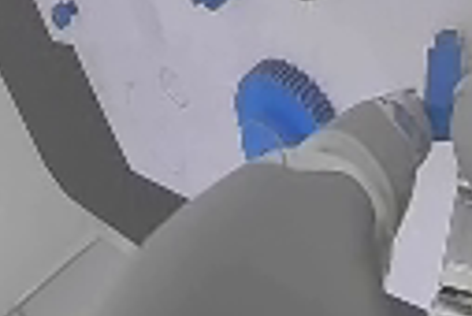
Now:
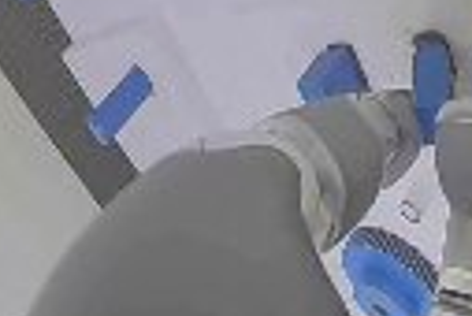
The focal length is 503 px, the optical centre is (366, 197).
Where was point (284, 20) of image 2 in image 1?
out of view
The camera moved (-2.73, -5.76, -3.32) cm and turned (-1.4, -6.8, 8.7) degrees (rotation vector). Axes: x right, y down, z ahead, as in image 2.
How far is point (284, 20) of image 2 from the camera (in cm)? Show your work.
Match in image 1: out of view, so can't triangulate
Depth ≈ 17.1 cm
